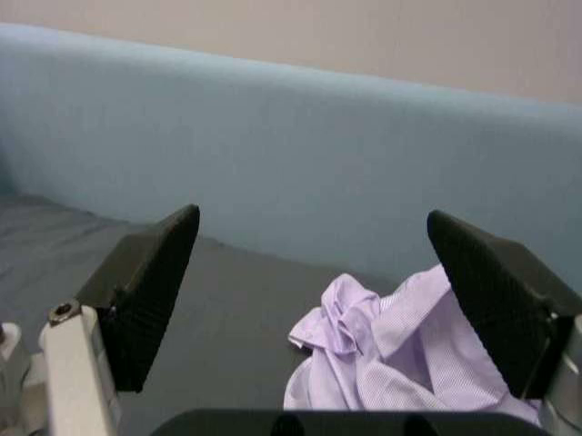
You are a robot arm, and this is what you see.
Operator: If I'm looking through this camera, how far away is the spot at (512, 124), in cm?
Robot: I'd estimate 65.4 centimetres.
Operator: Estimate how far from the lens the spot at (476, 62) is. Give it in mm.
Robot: 637 millimetres or so.
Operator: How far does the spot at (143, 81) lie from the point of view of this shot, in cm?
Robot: 77.3 centimetres or so.
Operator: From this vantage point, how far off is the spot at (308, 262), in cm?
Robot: 82.1 centimetres from the camera.
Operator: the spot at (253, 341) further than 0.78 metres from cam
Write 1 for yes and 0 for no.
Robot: 0
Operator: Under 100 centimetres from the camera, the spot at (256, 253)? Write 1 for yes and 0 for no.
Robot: 1
